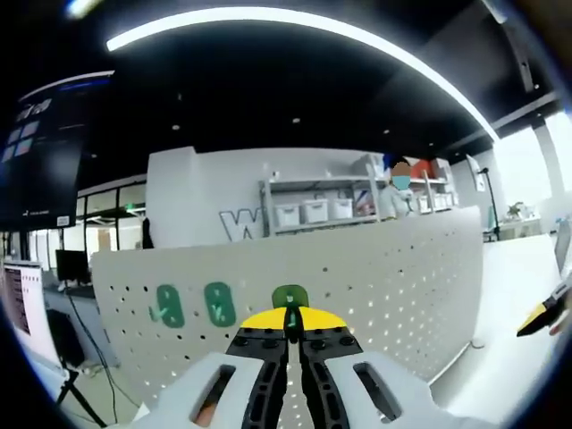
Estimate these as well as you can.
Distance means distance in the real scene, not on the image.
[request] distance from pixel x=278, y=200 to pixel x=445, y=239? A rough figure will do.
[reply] As the crow flies, pixel x=278, y=200 to pixel x=445, y=239 is 2.5 m.
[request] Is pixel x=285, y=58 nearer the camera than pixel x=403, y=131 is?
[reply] Yes
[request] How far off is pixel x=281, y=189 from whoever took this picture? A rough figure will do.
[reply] In camera coordinates, pixel x=281, y=189 has a depth of 2.5 m.
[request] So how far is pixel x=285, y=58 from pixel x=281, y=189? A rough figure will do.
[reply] The real-world distance between pixel x=285, y=58 and pixel x=281, y=189 is approximately 1.6 m.
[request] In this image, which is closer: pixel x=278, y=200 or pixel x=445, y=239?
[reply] Of pixel x=278, y=200 and pixel x=445, y=239, nearest the camera position is pixel x=445, y=239.
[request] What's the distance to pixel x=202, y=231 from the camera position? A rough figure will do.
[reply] In this image, the depth of pixel x=202, y=231 is roughly 2.4 m.
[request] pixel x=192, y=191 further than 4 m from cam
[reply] No
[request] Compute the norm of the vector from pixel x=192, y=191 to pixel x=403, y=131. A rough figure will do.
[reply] The vector from pixel x=192, y=191 to pixel x=403, y=131 has a length of 3.6 m.
